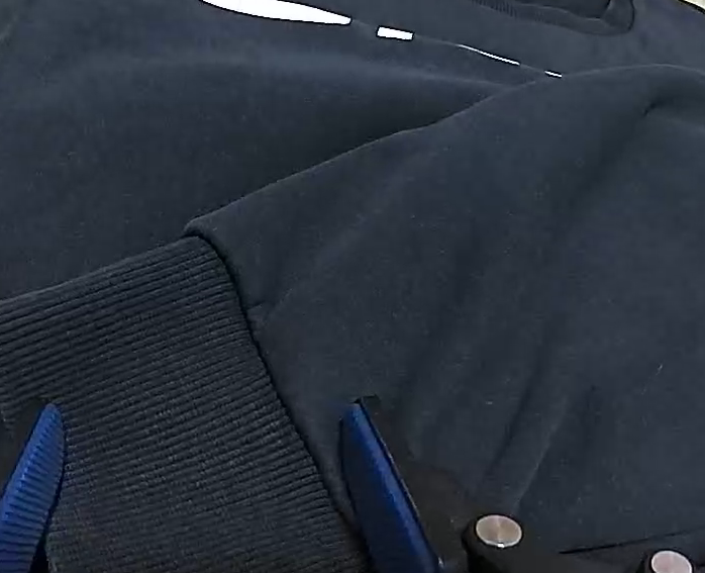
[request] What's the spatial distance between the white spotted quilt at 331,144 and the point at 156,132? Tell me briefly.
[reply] I don't see the white spotted quilt anywhere in the frame.
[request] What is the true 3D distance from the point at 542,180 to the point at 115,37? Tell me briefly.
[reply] The estimated distance from the point at 115,37 to the point at 542,180 is 131 millimeters.
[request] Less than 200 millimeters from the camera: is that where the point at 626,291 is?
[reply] Yes.
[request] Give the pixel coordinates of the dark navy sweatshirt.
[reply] 315,117
